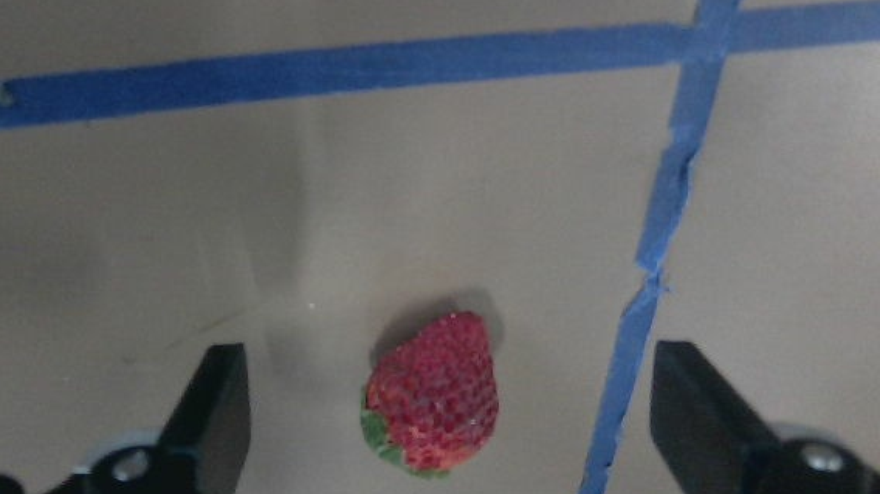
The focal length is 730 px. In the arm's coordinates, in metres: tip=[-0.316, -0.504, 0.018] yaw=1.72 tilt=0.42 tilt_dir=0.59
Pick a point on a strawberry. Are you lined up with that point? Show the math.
Strawberry: at (431, 397)
Where the gripper would land: (436, 329)
Error right in the picture ≈ -0.004 m
Error up in the picture ≈ -0.007 m
Picture right, in the arm's axes = (cos(yaw), sin(yaw)) = (cos(1.72), sin(1.72)) = (-0.149, 0.989)
Picture up, in the arm's axes = (-sin(yaw), cos(yaw)) = (-0.989, -0.149)
Move = error right × picture right + error up × picture up = -0.004 × (-0.149, 0.989) + (-0.007) × (-0.989, -0.149) = (0.008, -0.003) m
Target = tip + move = (-0.316, -0.504) + (0.008, -0.003) = (-0.308, -0.507) m
Distance to move = √(0.008² + (-0.003)²) = 0.009 m
Lined up (within 0.02 m)? 0.009 < 0.02, so yes
